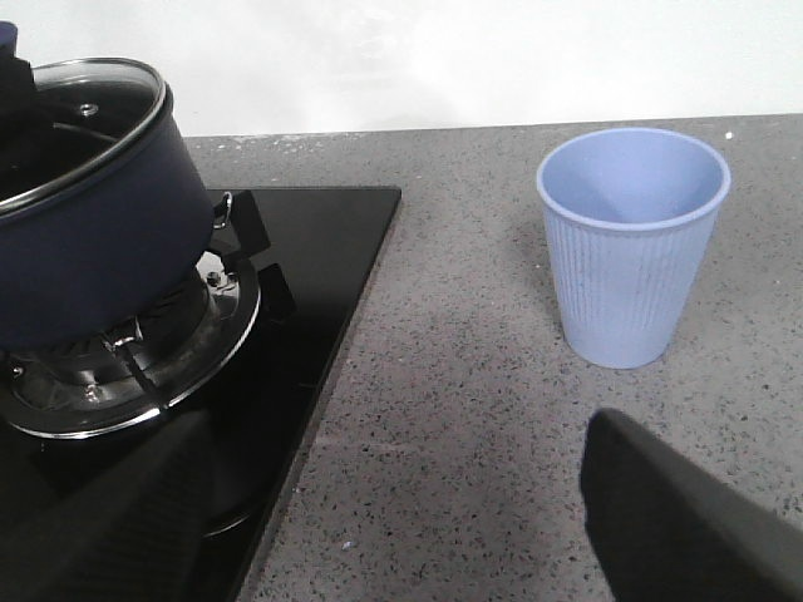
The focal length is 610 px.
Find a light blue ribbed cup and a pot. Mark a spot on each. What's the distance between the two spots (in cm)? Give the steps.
Light blue ribbed cup: pixel (634, 195), depth ≈ 31.6 cm
Pot: pixel (107, 218), depth ≈ 29.5 cm
Gap across the image ≈ 26.0 cm
Depth gap = 31.6 - 29.5 = 2.1 cm
Straight-line distance = sqrt(gap across the image^2 + depth gap^2) = sqrt(26.0^2 + 2.1^2) = 26.1 cm
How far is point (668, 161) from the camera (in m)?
0.298
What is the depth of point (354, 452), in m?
0.321
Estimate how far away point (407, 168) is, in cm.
51.6
